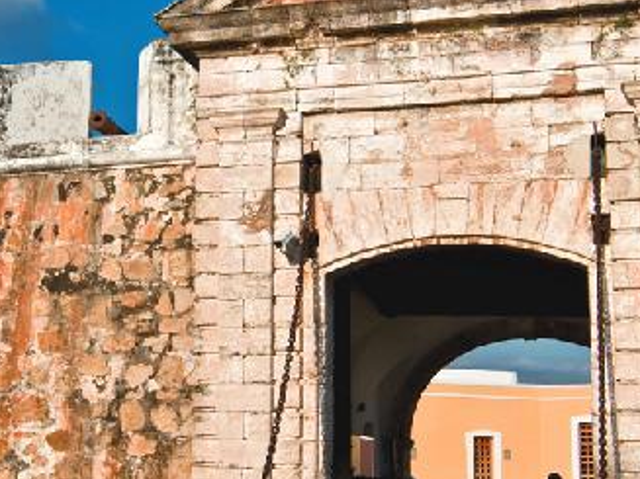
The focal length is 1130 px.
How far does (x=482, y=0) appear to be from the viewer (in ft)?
21.4

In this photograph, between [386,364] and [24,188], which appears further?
[386,364]

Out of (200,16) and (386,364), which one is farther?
(386,364)

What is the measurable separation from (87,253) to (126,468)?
140cm

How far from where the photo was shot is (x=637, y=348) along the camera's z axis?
6.06 m

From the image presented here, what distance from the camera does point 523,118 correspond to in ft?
21.3

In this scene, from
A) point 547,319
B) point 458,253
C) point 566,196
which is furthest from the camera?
point 547,319

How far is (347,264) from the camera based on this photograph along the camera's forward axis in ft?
21.7

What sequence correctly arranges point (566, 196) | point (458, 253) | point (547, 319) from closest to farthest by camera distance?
point (566, 196)
point (458, 253)
point (547, 319)

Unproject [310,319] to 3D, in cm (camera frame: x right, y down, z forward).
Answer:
(-6, 47, 655)

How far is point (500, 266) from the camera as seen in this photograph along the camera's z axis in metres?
8.78

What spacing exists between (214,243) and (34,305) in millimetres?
1340

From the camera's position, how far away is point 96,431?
694cm

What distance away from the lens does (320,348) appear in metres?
6.53

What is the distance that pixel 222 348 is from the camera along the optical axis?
6623mm

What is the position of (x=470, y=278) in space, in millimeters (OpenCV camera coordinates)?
(1223, 319, 9247)

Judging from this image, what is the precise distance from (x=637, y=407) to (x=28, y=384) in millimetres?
3693

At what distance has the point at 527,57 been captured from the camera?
6.51 meters

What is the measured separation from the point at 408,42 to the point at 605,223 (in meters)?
1.57

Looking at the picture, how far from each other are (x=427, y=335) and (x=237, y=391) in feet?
17.6

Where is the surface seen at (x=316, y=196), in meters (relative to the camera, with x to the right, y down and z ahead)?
(-0.02, -0.26, 6.73)

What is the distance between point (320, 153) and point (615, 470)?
2442 mm

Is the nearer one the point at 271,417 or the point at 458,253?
the point at 271,417
